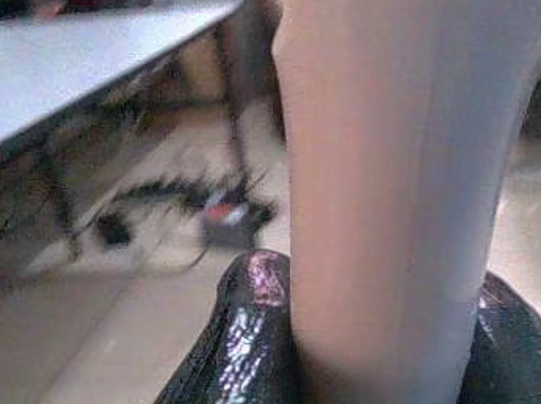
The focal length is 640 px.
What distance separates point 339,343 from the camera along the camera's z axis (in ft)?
0.210

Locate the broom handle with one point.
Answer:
(406, 163)

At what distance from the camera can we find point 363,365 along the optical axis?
2.52 inches

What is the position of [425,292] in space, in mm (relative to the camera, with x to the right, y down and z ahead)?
(15, 9, 59)

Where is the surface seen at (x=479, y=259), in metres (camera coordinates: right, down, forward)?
(0.021, 0.006, 0.061)

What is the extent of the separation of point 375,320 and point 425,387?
0.038ft

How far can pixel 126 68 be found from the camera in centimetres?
96.4

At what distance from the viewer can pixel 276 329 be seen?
6.9 cm

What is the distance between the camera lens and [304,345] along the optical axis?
0.222 feet

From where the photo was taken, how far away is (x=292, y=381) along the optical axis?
0.212 ft

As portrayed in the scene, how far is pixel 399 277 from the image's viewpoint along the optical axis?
0.058 metres

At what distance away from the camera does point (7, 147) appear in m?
0.747
